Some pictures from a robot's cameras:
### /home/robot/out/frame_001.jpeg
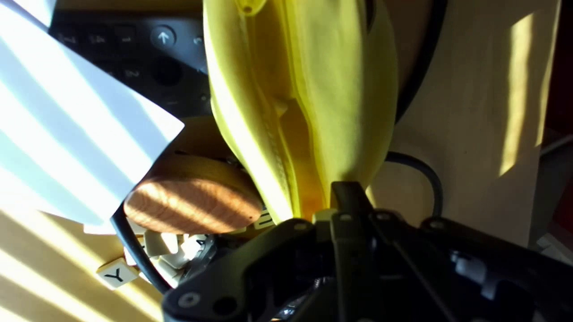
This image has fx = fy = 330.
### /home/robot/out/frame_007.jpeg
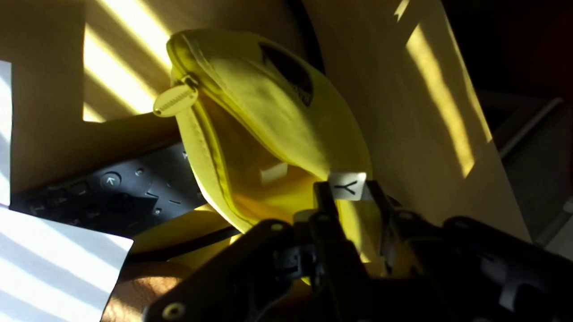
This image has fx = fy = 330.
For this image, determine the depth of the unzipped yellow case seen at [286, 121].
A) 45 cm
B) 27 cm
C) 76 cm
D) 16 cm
D
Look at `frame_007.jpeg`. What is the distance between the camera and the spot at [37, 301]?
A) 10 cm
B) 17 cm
B
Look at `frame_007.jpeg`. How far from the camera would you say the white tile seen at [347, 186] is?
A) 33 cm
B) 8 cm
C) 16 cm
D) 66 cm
C
